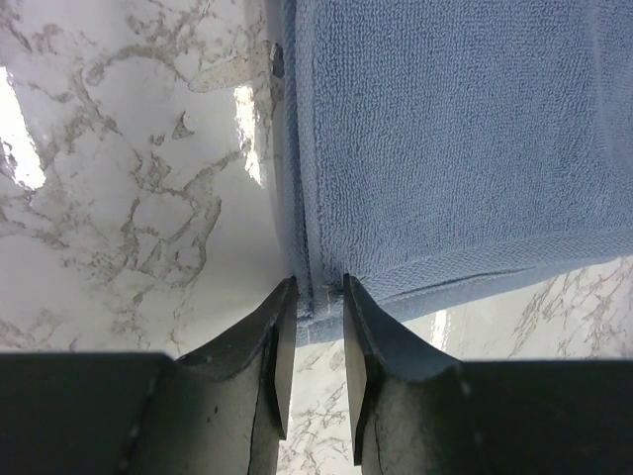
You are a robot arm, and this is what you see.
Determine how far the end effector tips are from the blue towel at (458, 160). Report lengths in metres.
0.076
